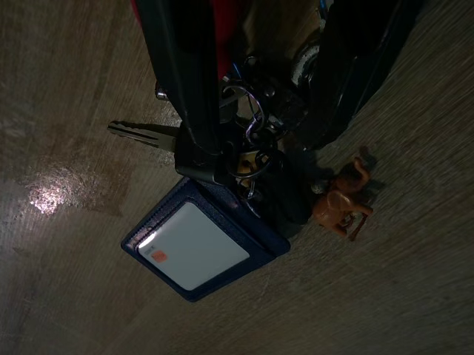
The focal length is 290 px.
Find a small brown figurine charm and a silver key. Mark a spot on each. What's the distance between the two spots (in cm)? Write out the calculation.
Small brown figurine charm: at (335, 207), depth ≈ 13.7 cm
Silver key: at (158, 136), depth ≈ 14.6 cm
Gap across the image ≈ 9.2 cm
Depth gap = 14.6 − 13.7 = 0.9 cm
Straight-line distance = √(gap across the image² + depth gap²) = √(9.2² + 0.9²) = 9.2 cm
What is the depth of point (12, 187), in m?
0.200
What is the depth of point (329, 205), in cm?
13.8
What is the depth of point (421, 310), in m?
0.180
